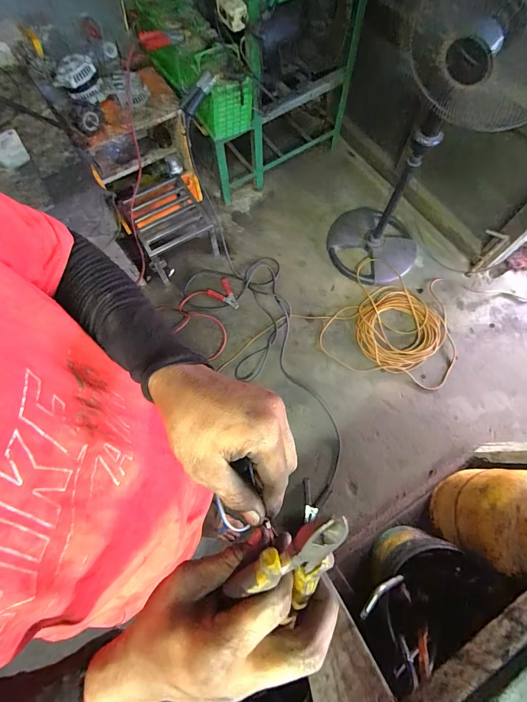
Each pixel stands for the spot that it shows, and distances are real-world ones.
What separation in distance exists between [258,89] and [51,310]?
5.011 ft

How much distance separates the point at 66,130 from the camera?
50.00 inches

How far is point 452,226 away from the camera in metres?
1.549

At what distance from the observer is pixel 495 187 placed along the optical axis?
132.6 cm

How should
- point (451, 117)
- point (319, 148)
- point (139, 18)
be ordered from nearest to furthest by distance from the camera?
point (451, 117)
point (139, 18)
point (319, 148)

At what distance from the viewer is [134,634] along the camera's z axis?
0.735 ft

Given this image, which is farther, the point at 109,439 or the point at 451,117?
the point at 451,117

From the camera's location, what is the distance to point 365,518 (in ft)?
4.181

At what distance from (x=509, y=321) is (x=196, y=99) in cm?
161.0

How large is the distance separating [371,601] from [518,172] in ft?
4.844

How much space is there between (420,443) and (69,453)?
137.3 cm

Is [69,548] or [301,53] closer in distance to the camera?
[69,548]

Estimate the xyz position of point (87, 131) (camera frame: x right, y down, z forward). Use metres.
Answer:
(-0.666, -0.833, 1.276)

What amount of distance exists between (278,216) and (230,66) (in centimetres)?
66.1

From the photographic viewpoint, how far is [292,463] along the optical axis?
0.265 meters

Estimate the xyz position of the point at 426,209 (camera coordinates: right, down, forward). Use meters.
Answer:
(0.770, -0.671, 1.591)

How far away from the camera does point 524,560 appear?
2.453ft

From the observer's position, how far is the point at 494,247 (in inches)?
57.37

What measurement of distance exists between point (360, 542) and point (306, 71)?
196.9 cm

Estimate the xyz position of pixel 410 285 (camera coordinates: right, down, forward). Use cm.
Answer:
(71.3, -31.5, 162.7)

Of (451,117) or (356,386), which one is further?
(356,386)

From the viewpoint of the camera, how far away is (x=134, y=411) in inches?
13.82

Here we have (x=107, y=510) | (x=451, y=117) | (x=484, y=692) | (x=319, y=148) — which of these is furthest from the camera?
(x=319, y=148)
